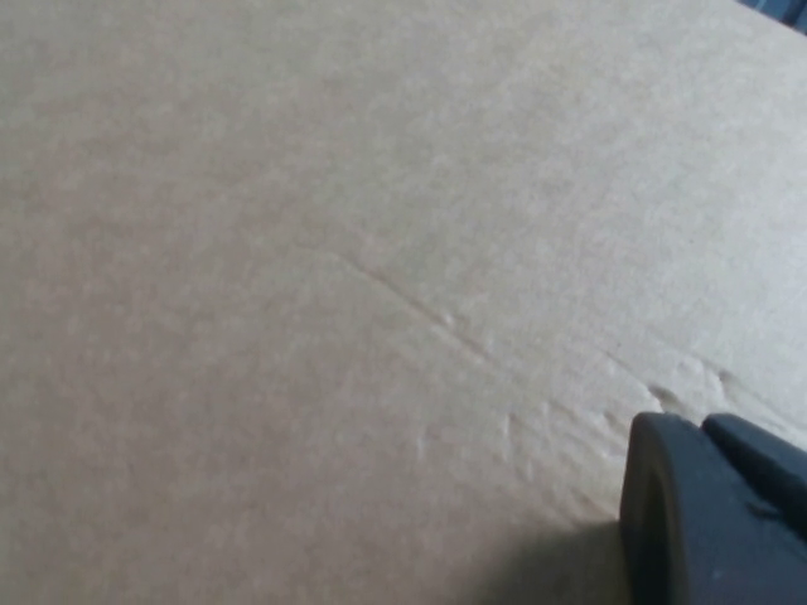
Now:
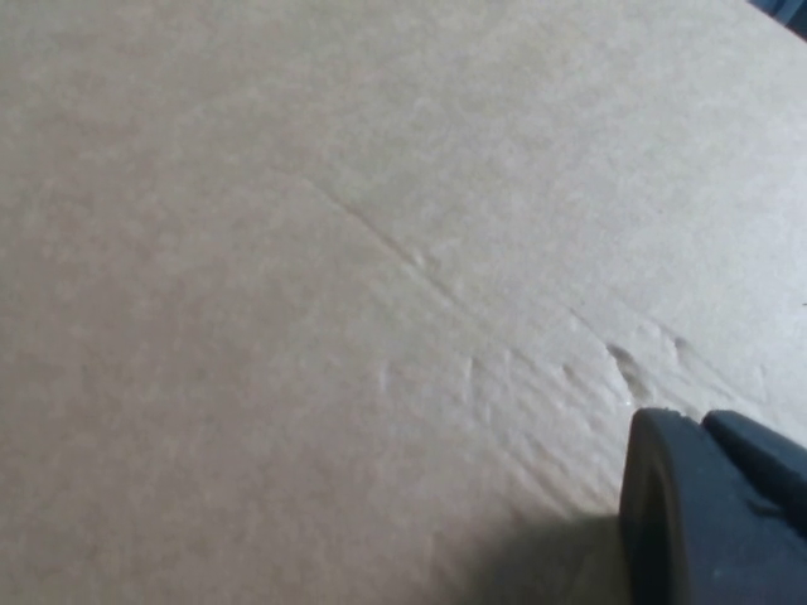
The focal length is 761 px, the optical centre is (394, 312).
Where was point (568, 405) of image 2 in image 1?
[612, 453]
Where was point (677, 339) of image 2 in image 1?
[721, 373]
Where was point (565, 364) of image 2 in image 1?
[606, 411]
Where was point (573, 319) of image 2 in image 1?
[610, 363]
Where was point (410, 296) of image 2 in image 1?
[442, 358]
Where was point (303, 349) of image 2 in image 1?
[340, 424]
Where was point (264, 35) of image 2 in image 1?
[281, 116]
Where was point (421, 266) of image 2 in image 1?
[451, 326]
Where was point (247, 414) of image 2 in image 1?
[290, 495]
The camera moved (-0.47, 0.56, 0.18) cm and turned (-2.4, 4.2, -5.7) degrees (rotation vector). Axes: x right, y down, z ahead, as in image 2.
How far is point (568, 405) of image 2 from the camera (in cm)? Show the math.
Match in image 1: (612, 453)
Lens distortion: small
Without the rotation = (612, 453) rotated by (2.4, -4.2, 5.7) degrees = (538, 436)
Disparity in y = 436 - 405 = 31 px
Pixels from centre = 436 - 312 = 124 px
Depth = (focal length × move down - pixels from centre × move ahead) / disparity = (761 × 0.56 - 124 × 0.18) / 31 = (426.16 - 22.32) / 31 = 403.84 / 31 = 13.0 cm
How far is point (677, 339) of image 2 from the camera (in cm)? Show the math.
Match in image 1: (721, 373)
Lens distortion: small
Without the rotation = (721, 373) rotated by (2.4, -4.2, 5.7) degrees = (650, 368)
Disparity in y = 368 - 339 = 29 px
Pixels from centre = 368 - 312 = 56 px
Depth = (focal length × move down - pixels from centre × move ahead) / disparity = (761 × 0.56 - 56 × 0.18) / 29 = (426.16 - 10.08) / 29 = 416.08 / 29 = 14.3 cm
